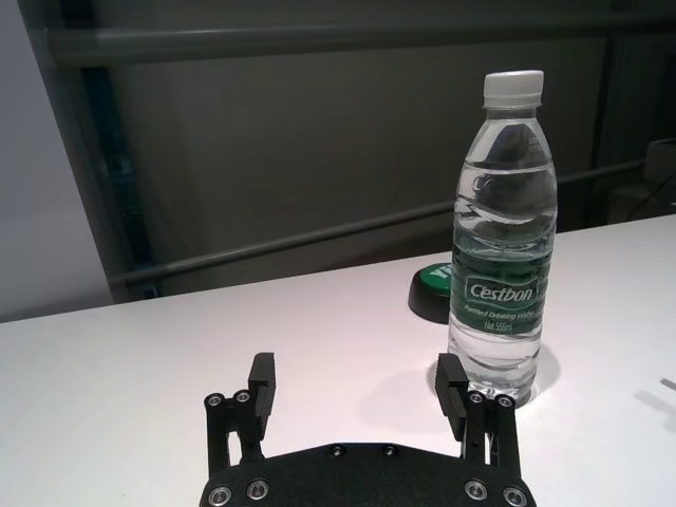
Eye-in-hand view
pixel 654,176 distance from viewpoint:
99 centimeters.
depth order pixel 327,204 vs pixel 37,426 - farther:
Pixel 327,204.
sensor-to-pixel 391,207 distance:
106 centimeters.
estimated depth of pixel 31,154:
50 centimeters.
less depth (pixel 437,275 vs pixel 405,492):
Pixel 405,492.
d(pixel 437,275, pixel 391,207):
63 centimeters.
